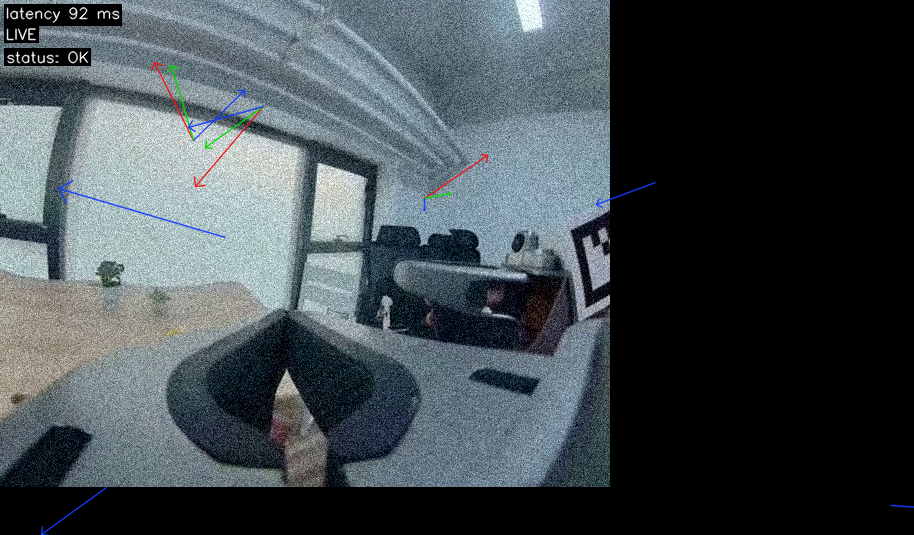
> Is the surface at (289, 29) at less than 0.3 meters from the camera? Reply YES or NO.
NO
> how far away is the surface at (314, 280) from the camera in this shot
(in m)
1.32 meters
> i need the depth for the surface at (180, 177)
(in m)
1.12 meters
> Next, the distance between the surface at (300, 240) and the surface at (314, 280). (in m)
0.45 meters
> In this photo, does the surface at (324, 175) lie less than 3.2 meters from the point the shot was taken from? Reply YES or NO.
YES
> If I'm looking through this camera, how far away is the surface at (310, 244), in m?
1.76 meters
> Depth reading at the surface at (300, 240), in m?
1.67 meters
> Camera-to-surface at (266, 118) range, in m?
1.22 meters
